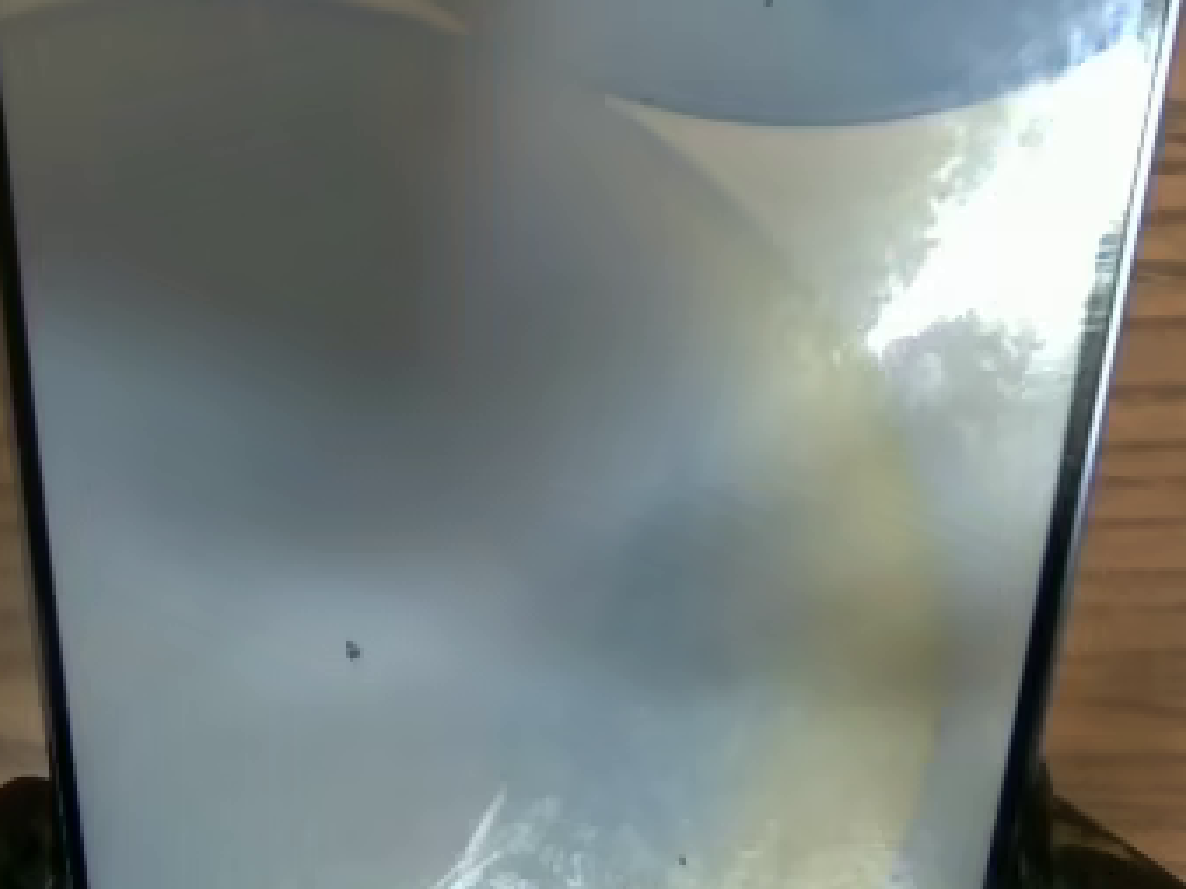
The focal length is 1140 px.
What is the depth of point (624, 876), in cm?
8.7
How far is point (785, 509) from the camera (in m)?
0.079
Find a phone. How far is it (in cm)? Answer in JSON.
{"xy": [568, 138], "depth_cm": 7.3}
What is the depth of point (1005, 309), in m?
0.074
